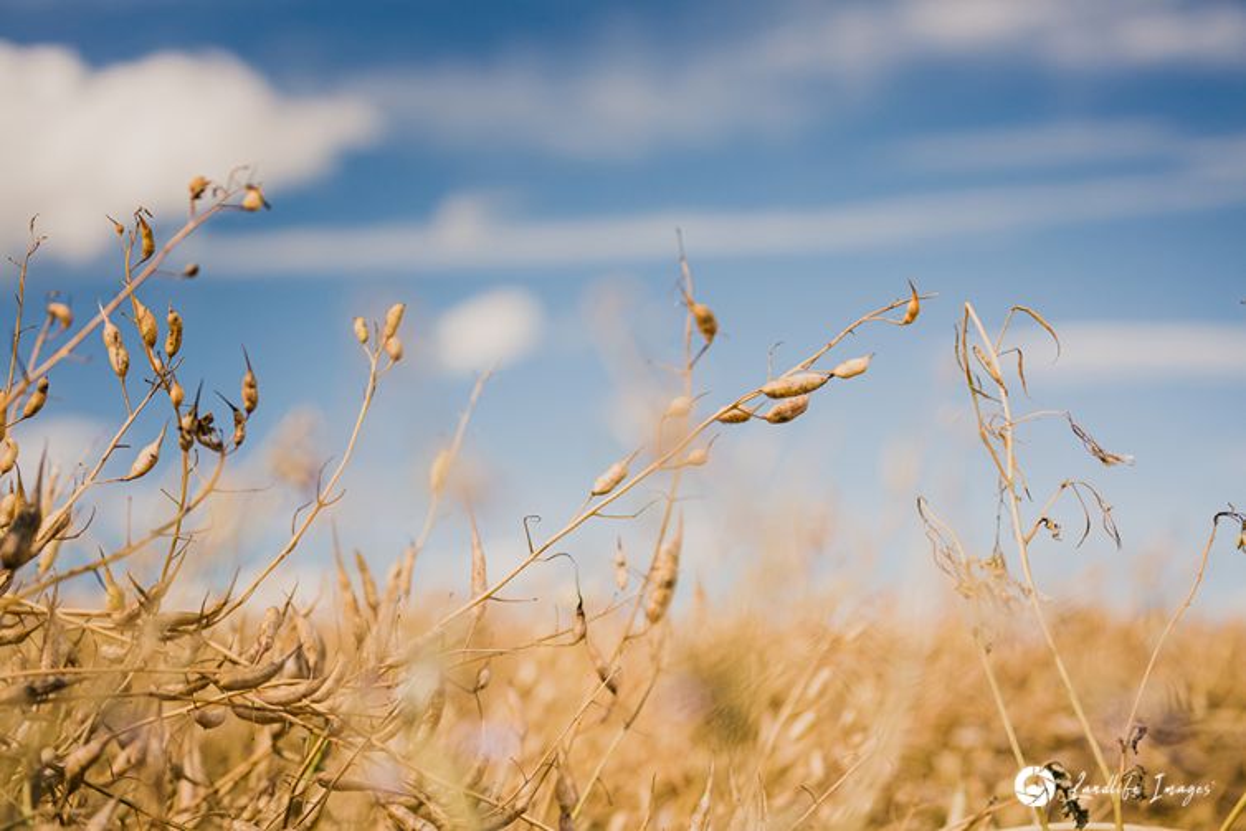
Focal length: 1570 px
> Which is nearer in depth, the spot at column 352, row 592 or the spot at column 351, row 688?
the spot at column 351, row 688
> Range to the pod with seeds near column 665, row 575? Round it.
70 centimetres
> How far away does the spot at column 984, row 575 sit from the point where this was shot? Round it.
68 centimetres
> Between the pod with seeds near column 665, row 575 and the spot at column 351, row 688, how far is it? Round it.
15 centimetres
